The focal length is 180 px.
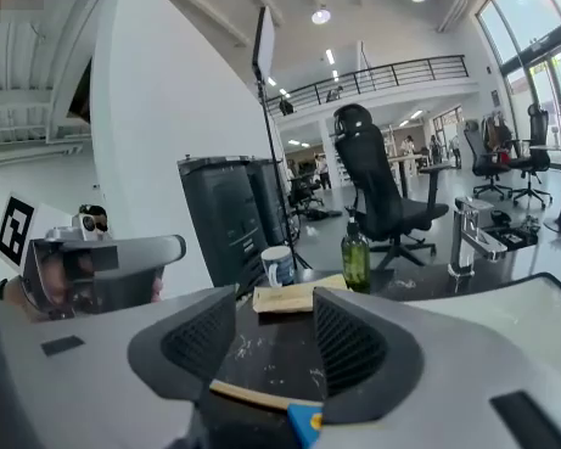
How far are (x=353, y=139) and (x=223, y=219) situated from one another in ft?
2.939

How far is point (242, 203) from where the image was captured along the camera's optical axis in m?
1.238

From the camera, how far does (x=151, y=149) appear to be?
1.761ft

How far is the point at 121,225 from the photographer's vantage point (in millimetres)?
514

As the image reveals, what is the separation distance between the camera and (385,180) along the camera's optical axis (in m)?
0.923

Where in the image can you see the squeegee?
(304, 427)

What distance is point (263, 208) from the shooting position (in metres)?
1.772

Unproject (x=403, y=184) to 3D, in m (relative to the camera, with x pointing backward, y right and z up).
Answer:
(-2.415, 1.820, 0.554)

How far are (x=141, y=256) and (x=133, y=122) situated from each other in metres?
0.629

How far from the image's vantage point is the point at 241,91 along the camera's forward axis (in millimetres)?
2687

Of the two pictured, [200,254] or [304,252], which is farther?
[304,252]

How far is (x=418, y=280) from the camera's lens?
36.6 cm

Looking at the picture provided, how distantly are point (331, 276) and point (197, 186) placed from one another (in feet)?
2.835

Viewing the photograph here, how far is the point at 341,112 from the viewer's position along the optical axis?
95.0 centimetres

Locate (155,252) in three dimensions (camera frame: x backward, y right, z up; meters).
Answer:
(-0.136, -0.104, -0.026)

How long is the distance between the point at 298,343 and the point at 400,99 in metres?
6.308

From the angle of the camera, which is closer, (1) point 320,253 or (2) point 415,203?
(2) point 415,203

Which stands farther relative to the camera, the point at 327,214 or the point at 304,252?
the point at 327,214
